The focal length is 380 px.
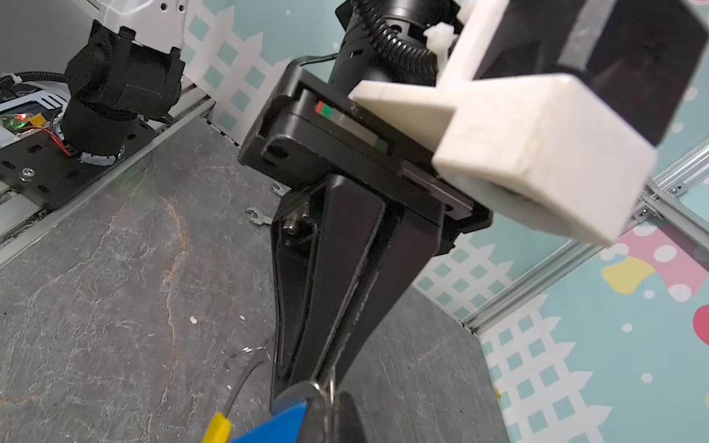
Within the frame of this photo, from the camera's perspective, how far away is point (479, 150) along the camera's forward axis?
0.251 ft

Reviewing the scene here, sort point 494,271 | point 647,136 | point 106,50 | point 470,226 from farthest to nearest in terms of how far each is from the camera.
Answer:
1. point 494,271
2. point 106,50
3. point 470,226
4. point 647,136

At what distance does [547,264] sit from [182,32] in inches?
30.88

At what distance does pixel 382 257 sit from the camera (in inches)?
5.36

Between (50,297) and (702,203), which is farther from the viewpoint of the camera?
(702,203)

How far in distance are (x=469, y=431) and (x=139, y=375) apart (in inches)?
19.43

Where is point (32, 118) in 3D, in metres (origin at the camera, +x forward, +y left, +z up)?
(0.390, 0.352, 0.106)

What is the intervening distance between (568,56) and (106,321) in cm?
37.4

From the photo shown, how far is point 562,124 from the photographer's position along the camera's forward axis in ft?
0.22

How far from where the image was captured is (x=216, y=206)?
1.695 feet

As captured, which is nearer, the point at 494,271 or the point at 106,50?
the point at 106,50

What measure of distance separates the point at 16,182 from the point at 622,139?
0.44 meters

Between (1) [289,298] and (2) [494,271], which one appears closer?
(1) [289,298]

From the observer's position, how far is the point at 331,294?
13.0 centimetres

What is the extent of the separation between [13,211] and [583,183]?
42.7cm

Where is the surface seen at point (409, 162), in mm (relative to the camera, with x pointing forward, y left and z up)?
(145, -20, 21)

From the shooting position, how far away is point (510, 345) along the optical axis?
826mm

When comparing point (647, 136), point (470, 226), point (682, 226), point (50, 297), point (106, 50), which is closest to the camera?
point (647, 136)

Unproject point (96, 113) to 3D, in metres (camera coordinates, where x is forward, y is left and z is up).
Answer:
(0.359, 0.257, 0.101)

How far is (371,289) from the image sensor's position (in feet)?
0.44

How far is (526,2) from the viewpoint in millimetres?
82

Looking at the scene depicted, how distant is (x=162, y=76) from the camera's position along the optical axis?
36.0 centimetres

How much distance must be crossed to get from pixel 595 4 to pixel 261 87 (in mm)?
686
